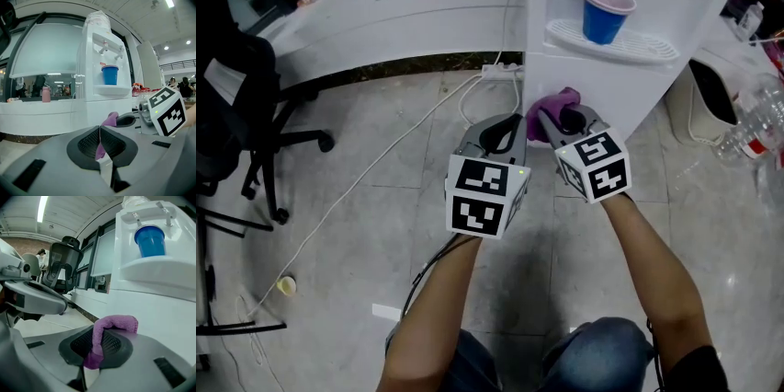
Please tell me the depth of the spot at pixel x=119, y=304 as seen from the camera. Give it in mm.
130 millimeters.

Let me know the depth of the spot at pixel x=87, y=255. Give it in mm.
1609 millimeters.

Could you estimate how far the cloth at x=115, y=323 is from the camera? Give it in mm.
76 millimeters.

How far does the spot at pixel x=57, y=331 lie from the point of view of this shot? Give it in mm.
393 millimeters.

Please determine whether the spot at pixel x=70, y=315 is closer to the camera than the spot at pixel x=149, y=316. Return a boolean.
False

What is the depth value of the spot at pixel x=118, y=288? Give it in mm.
135 millimeters.

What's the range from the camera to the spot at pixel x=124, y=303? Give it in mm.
120 millimeters.

